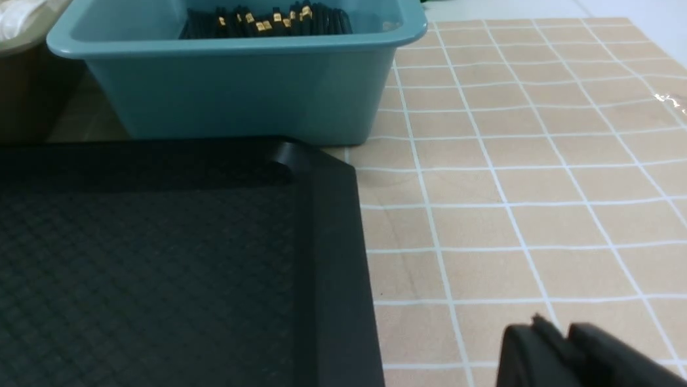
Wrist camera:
Query: Compute the depth of point (660, 0) in camera coordinates. (in cm) Leave out the unit.
Result: 63.9
Query: Who's closer to the camera, the blue bin at (241, 90) or the chopsticks at (268, 21)?
Result: blue bin
Query: Please estimate how far the chopsticks at (268, 21) lies from the tray at (97, 280). (in cm) Leave out the unit.
Result: 34.3
Query: From the viewpoint of this shot, is the tray at (97, 280) under 40 cm away? Yes or no?
Result: yes
Query: Camera distance of point (166, 251) in cm? Leave out the unit.
Result: 33.0
Query: Distance from the blue bin at (241, 90) to point (643, 375) in cm? Leave out the unit.
Result: 31.6
Query: Which is more close to camera, point (418, 115) or point (341, 204)?
Result: point (341, 204)
